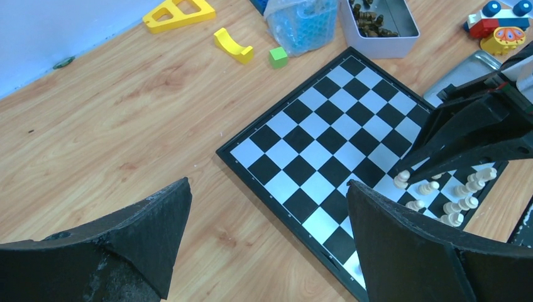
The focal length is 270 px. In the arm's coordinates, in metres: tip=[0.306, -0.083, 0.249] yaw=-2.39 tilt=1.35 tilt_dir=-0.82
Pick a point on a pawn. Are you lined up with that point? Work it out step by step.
Pawn: pixel (426, 188)
Where the gripper would land if lowered straight down: (268, 246)
Gap right in the image ~ 0.222 m
Gap up in the image ~ 0.076 m
Image right, in the arm's axes = (cos(yaw), sin(yaw)) = (cos(-2.39), sin(-2.39)) = (-0.731, -0.683)
Image up, in the arm's axes = (-sin(yaw), cos(yaw)) = (0.683, -0.731)
Move = gap right * image right + gap up * image up = 0.222 * (-0.731, -0.683) + 0.076 * (0.683, -0.731) = (-0.110, -0.207) m
Target = tip + move = (0.306, -0.083) + (-0.110, -0.207) = (0.196, -0.290) m
Distance to move = sqrt((-0.110)**2 + (-0.207)**2) = 0.234 m
Lined up (within 0.02 m)? 0.234 >= 0.02, so no
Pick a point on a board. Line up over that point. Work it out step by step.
Board: pixel (335, 133)
Where the gripper would land if lowered straight down: (268, 246)
Gap right in the image ~ 0.102 m
Gap up in the image ~ 0.163 m
Image right, in the arm's axes = (cos(yaw), sin(yaw)) = (cos(-2.39), sin(-2.39)) = (-0.731, -0.683)
Image up, in the arm's axes = (-sin(yaw), cos(yaw)) = (0.683, -0.731)
Move = gap right * image right + gap up * image up = 0.102 * (-0.731, -0.683) + 0.163 * (0.683, -0.731) = (0.037, -0.189) m
Target = tip + move = (0.306, -0.083) + (0.037, -0.189) = (0.343, -0.272) m
Distance to move = sqrt(0.037**2 + (-0.189)**2) = 0.193 m
Lined up before the move (within 0.02 m)? 0.193 >= 0.02, so no
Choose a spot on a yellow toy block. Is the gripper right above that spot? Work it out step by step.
Yellow toy block: pixel (241, 53)
Where the gripper would land if lowered straight down: (268, 246)
Gap right in the image ~ -0.050 m
Gap up in the image ~ 0.317 m
Image right, in the arm's axes = (cos(yaw), sin(yaw)) = (cos(-2.39), sin(-2.39)) = (-0.731, -0.683)
Image up, in the arm's axes = (-sin(yaw), cos(yaw)) = (0.683, -0.731)
Move = gap right * image right + gap up * image up = -0.050 * (-0.731, -0.683) + 0.317 * (0.683, -0.731) = (0.253, -0.198) m
Target = tip + move = (0.306, -0.083) + (0.253, -0.198) = (0.559, -0.281) m
Distance to move = sqrt(0.253**2 + (-0.198)**2) = 0.321 m
Lined up (within 0.02 m)? 0.321 >= 0.02, so no
